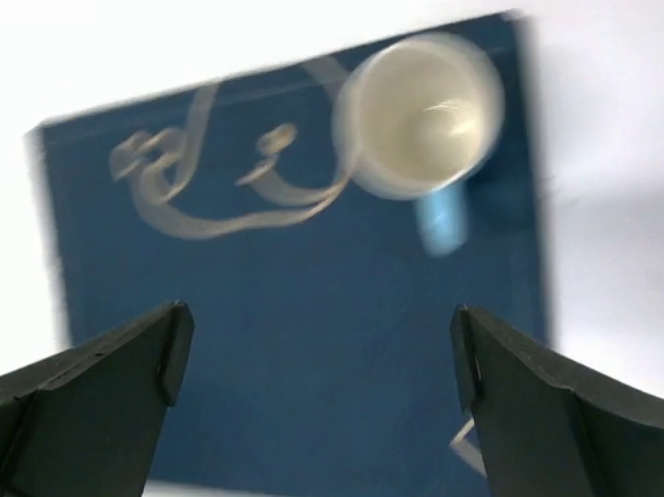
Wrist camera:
### At what distance from the camera does the spot at pixel (108, 238) appear (millimeters)?
486 mm

### At what distance from the camera does the spot at pixel (503, 301) appear (millimeters)?
363 mm

### At what distance from the camera does the spot at pixel (96, 294) appear (millimeters)?
499 mm

### At what distance from the camera does the spot at pixel (165, 406) appear (millimeters)?
139 mm

### At what distance from the camera does the spot at pixel (587, 328) appear (millimeters)?
346 mm

### At what distance from the camera does the spot at pixel (313, 330) appear (millimeters)?
418 mm

